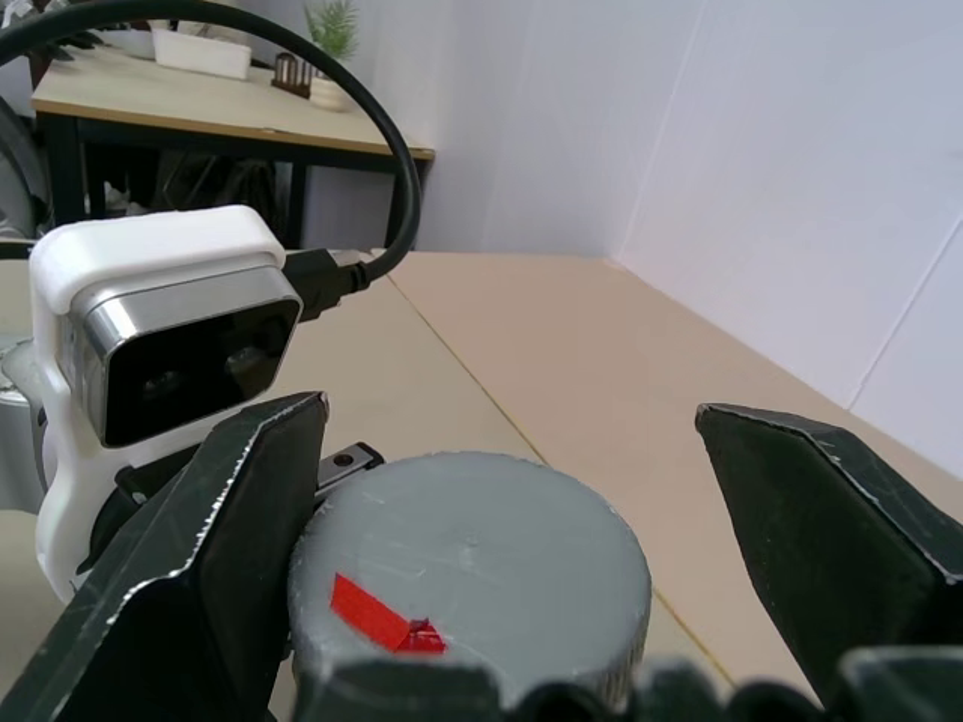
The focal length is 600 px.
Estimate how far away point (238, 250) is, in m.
0.125
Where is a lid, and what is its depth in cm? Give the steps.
Position in the image: (465, 579)
Edge pixels: (298, 545), (650, 603)
Span in pixels = sqrt((650 - 298)**2 + (603 - 545)**2) = 357 px
Actual span ~ 4.7 cm
Depth = focal length * actual span / span in pixels = 600 * 4.7 / 357 = 7.9 cm
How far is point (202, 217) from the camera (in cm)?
12.6
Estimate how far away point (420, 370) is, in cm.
49.0
